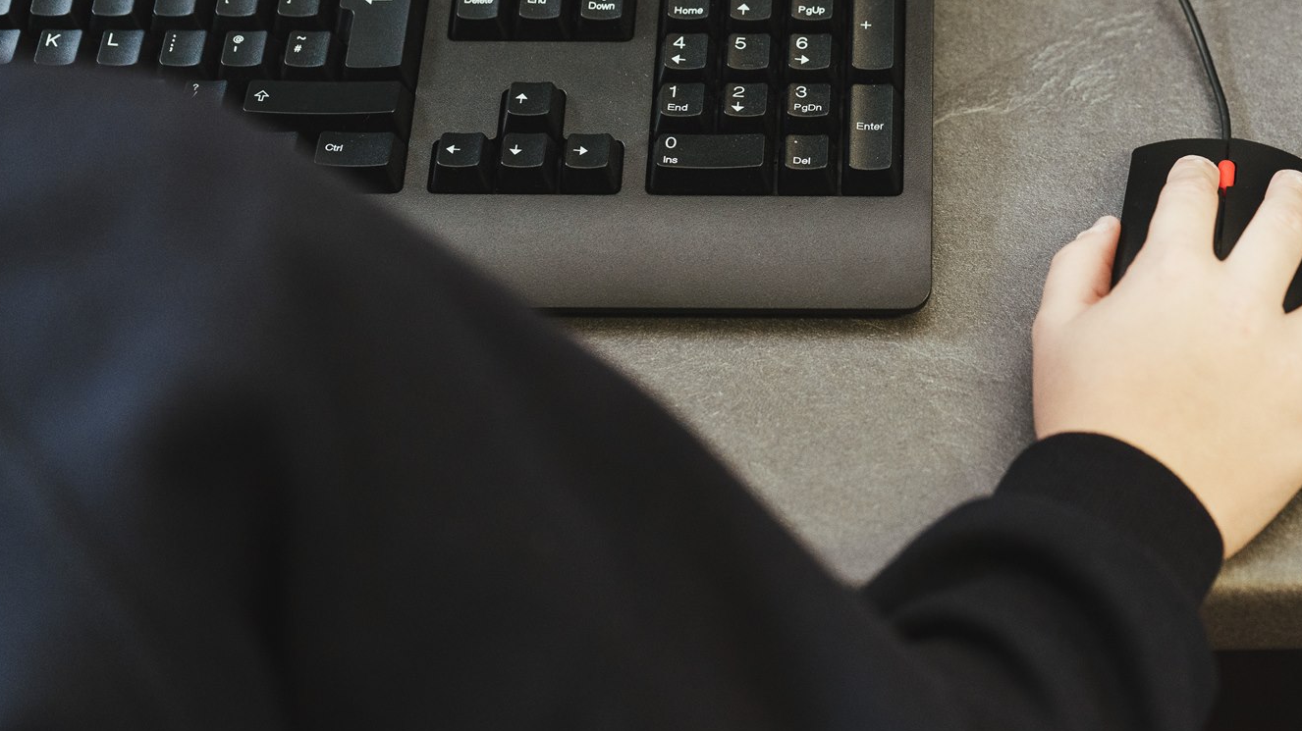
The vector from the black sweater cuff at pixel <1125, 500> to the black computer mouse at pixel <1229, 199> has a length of 12cm.
